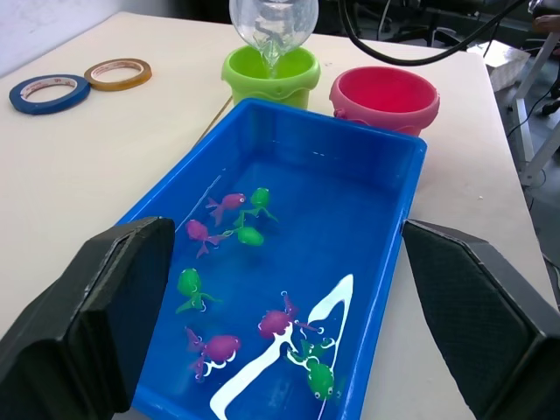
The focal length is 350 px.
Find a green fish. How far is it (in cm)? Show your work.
Position in the image: (189, 286)
Endpoints: (191, 269), (198, 309)
Apparent span = √((198 − 191)² + (309 − 269)²) = 41 px
Actual span ≈ 3.1 cm
Depth = focal length × actual span ÷ apparent span = 350 × 3.1 ÷ 41 = 26.5 cm
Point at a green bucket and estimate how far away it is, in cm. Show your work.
Position in the image: (306, 70)
Endpoints: (222, 72), (318, 79)
Apparent span = √((318 − 222)² + (79 − 72)²) = 96 px
Actual span ≈ 10.5 cm
Depth = focal length × actual span ÷ apparent span = 350 × 10.5 ÷ 96 = 38.3 cm
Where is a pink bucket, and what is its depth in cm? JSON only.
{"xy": [389, 98], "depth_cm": 40.6}
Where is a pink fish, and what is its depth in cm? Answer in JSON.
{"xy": [232, 201], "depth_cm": 33.9}
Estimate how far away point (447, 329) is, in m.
0.076
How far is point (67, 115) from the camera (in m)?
0.506
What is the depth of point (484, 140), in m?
0.465
